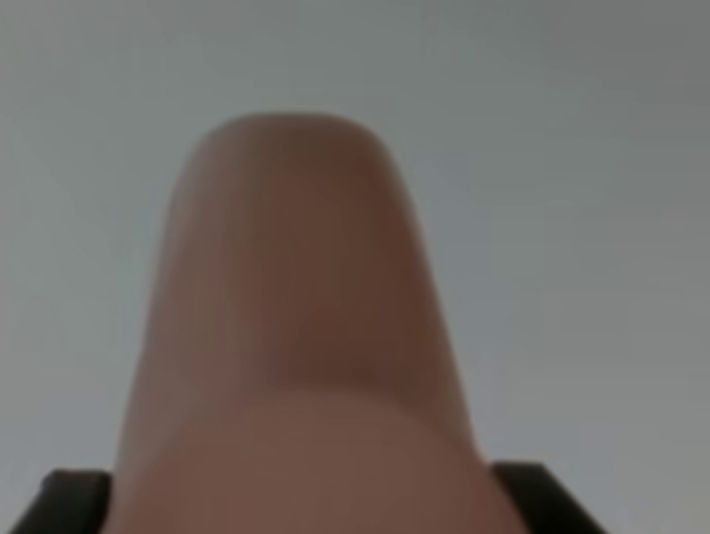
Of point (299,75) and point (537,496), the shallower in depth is point (537,496).
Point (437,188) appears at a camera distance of 11.2 inches.
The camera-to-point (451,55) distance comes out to 11.0 inches.
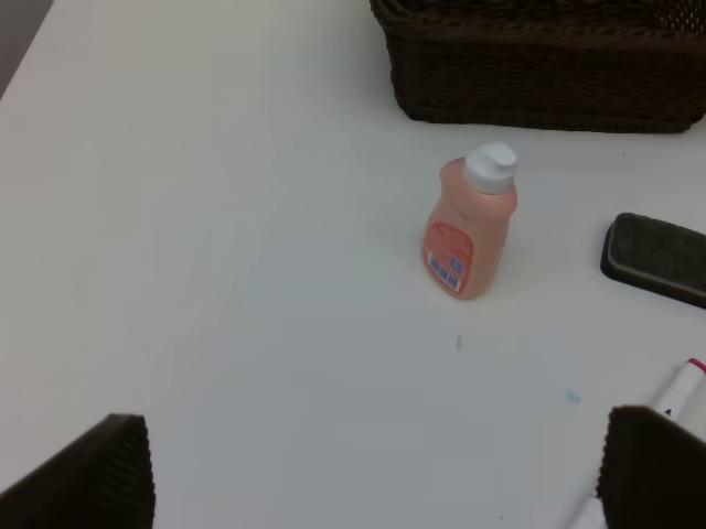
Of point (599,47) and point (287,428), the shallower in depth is point (287,428).
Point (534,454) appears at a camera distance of 14.6 inches.
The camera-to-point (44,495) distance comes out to 3.6 inches.
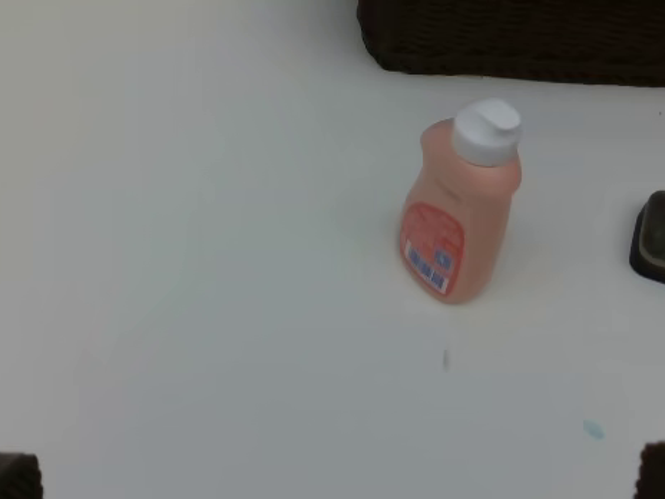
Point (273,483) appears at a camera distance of 14.4 inches.
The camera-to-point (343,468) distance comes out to 14.6 inches.
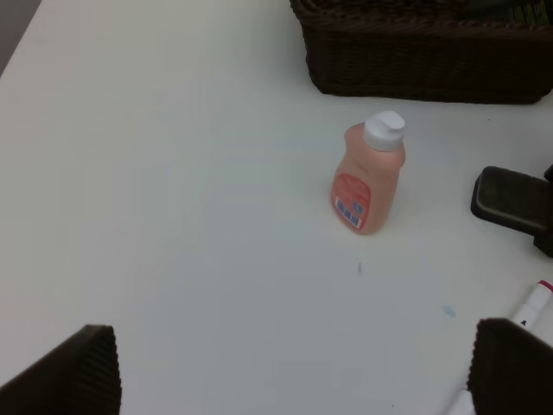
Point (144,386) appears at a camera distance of 13.8 inches.
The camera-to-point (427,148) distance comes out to 19.5 inches.
